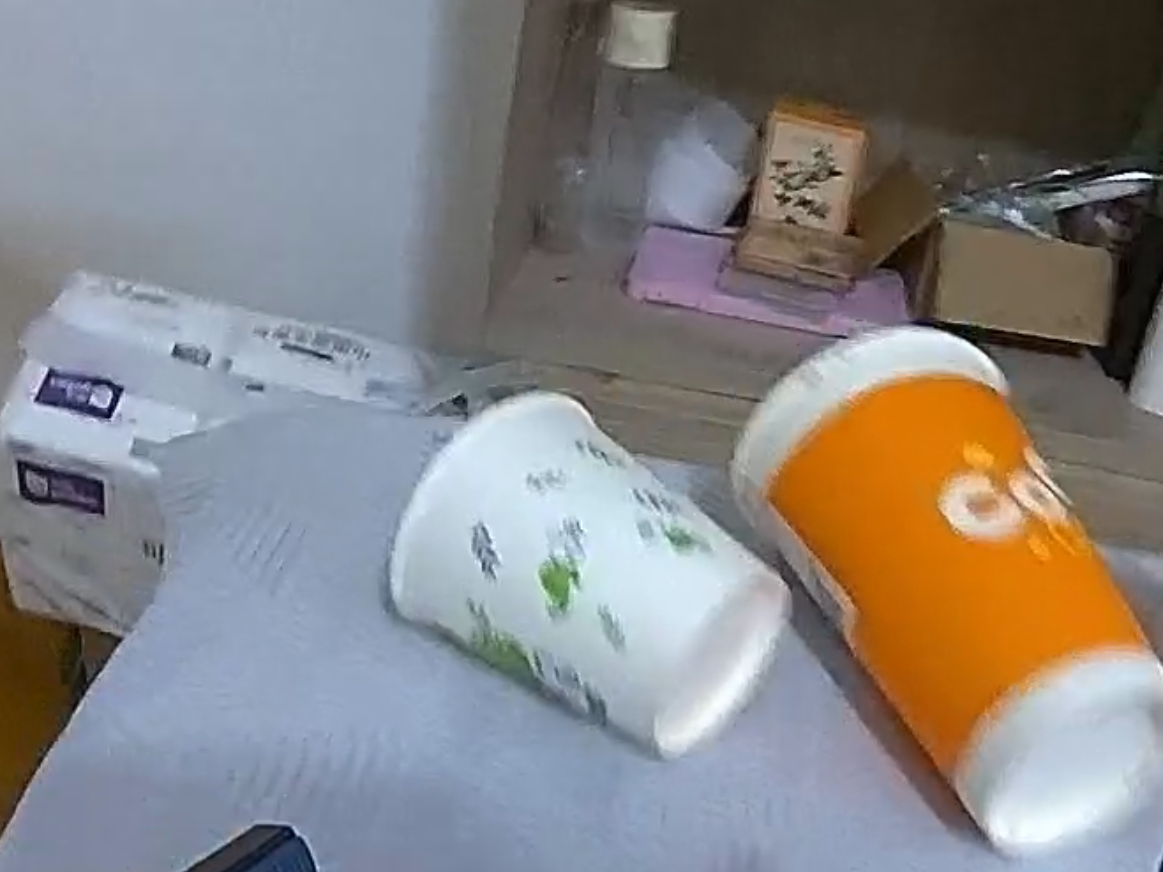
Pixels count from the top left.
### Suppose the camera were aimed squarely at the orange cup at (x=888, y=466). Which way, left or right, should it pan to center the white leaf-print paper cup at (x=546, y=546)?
Left

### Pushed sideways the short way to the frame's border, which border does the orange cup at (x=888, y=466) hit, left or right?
Right

